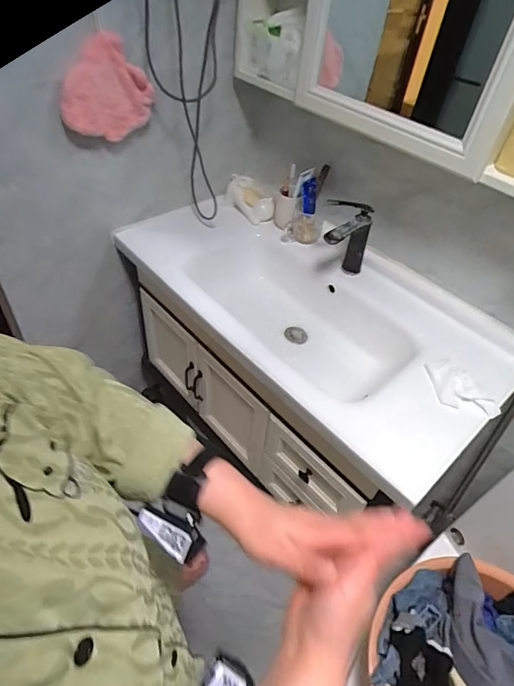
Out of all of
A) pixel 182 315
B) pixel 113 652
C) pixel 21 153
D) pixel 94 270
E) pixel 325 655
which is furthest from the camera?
pixel 94 270

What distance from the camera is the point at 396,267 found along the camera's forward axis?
102.5 centimetres

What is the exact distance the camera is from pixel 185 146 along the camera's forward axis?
1025mm

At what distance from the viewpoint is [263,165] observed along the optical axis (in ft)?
4.322

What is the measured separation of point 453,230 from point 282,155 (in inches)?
20.92

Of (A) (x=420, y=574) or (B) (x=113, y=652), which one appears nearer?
(B) (x=113, y=652)

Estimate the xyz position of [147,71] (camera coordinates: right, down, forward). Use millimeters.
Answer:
(-242, -598, 934)

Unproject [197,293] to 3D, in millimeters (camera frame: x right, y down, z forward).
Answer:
(-148, -123, 1049)

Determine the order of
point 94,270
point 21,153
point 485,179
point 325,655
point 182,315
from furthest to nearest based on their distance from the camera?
point 94,270, point 182,315, point 21,153, point 485,179, point 325,655

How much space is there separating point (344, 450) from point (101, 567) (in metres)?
0.494

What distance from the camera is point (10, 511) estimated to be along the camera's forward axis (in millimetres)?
262

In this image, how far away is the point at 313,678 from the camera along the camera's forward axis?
0.312 m

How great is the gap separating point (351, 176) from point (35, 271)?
81.0 cm

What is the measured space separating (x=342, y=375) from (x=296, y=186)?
513mm

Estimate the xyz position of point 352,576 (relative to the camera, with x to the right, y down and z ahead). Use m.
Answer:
(0.075, 0.183, 0.333)

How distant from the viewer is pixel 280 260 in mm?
1163

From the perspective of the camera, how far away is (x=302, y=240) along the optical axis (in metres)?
1.155

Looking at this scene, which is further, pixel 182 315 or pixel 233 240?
pixel 233 240

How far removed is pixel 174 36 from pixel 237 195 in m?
0.405

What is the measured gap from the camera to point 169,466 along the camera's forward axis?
41.6 cm

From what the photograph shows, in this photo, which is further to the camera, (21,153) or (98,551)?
(21,153)

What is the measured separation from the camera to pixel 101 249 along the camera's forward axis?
1.099 metres

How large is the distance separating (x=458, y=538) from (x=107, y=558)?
3.196 feet
